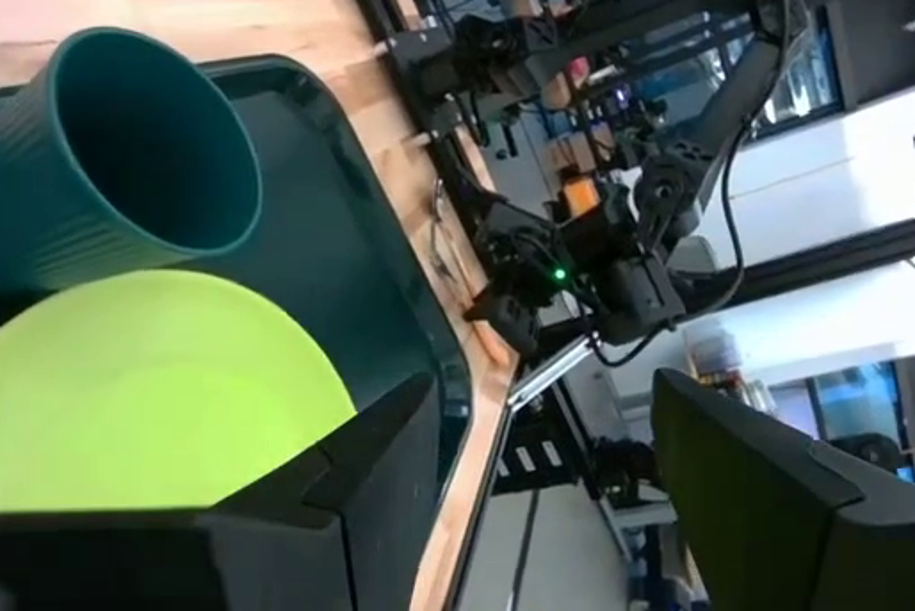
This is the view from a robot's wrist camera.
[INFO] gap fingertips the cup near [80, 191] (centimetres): 15.4
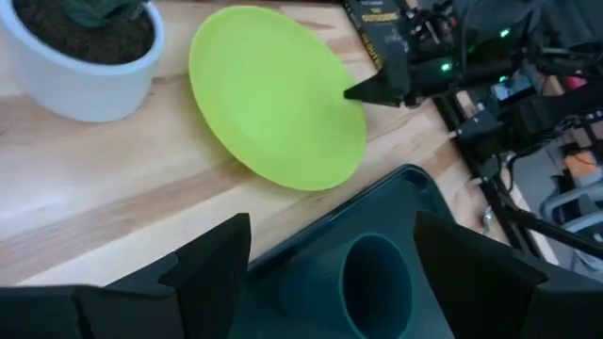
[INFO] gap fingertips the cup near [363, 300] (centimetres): 20.1
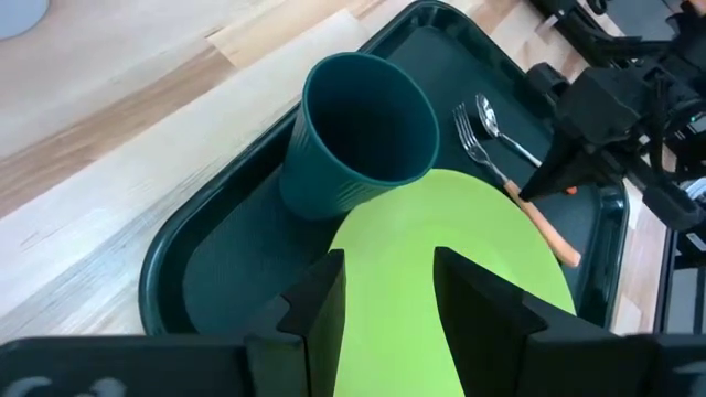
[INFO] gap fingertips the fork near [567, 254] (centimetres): 33.3
